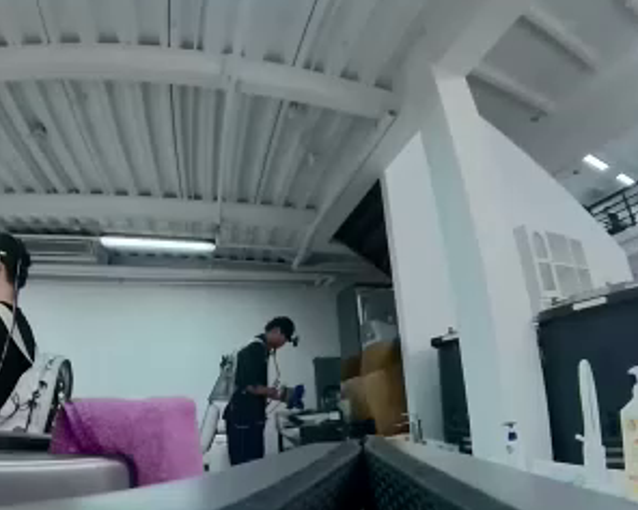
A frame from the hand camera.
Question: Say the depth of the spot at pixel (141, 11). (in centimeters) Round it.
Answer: 142 centimeters.

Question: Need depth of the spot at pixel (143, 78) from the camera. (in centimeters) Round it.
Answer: 162 centimeters.

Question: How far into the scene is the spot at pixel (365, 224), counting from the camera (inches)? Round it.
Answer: 139 inches.

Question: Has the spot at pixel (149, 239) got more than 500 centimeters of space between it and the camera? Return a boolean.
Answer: False

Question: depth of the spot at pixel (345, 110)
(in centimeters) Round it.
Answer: 196 centimeters.

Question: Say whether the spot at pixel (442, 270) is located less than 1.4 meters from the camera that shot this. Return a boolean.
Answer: False

